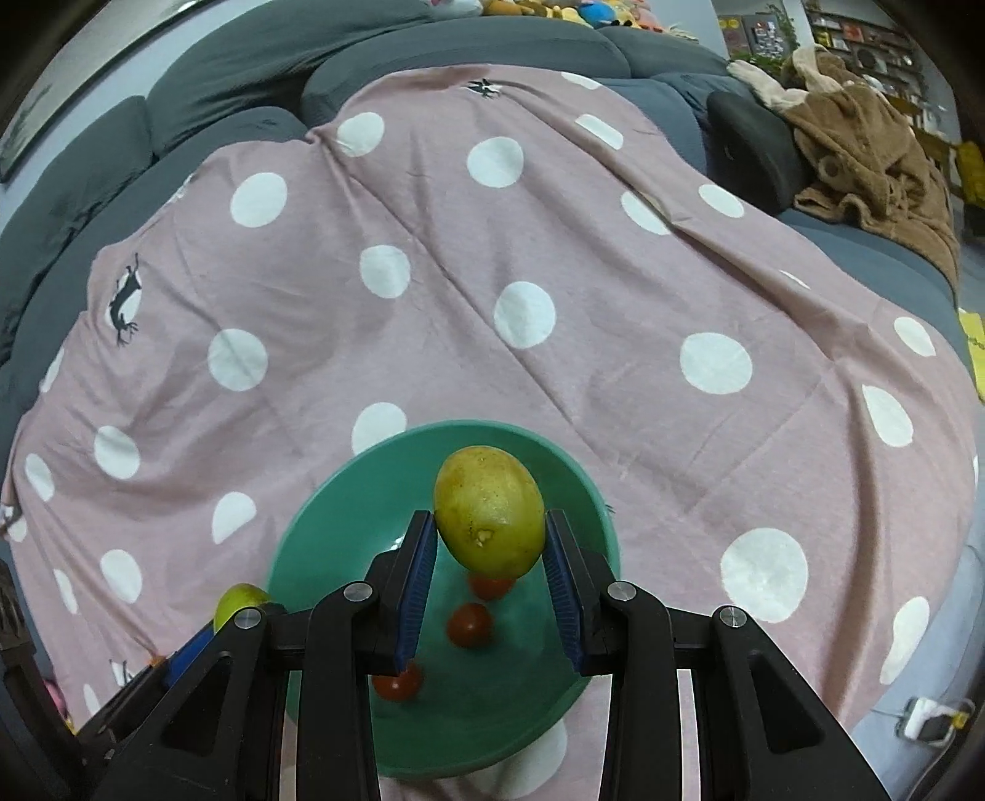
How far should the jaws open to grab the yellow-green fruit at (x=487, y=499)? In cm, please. 3.3 cm, roughly.
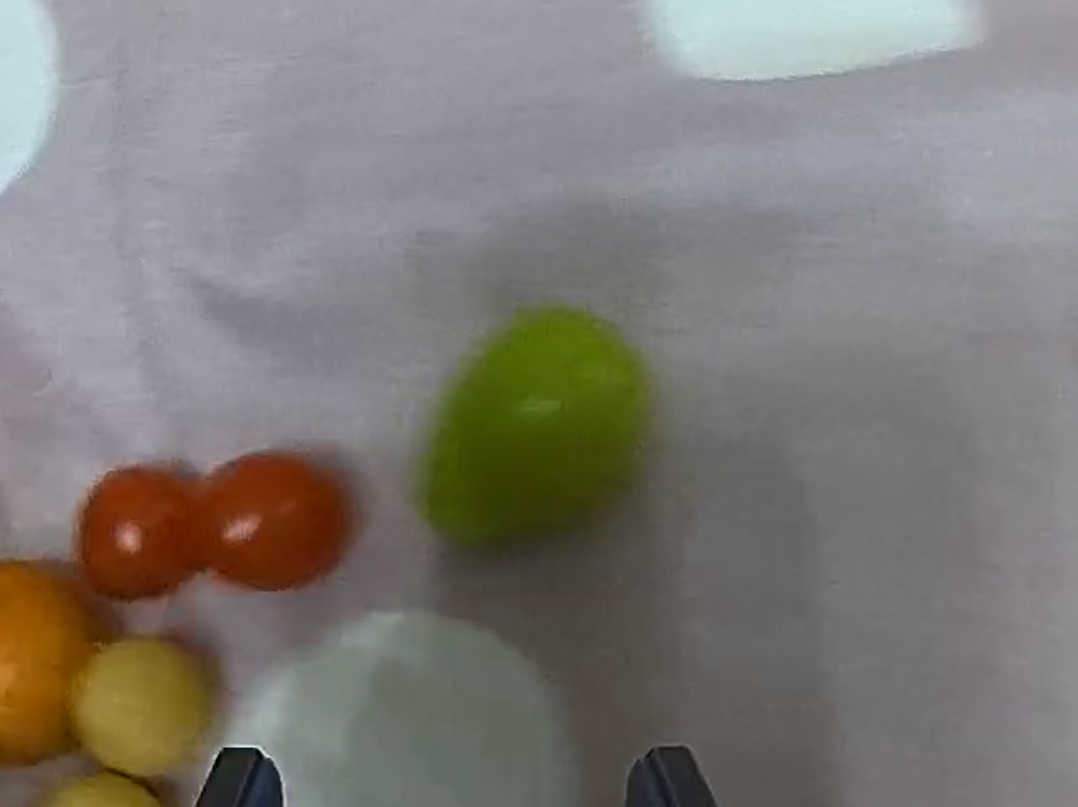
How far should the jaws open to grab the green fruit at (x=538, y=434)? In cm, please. 3.3 cm, roughly.
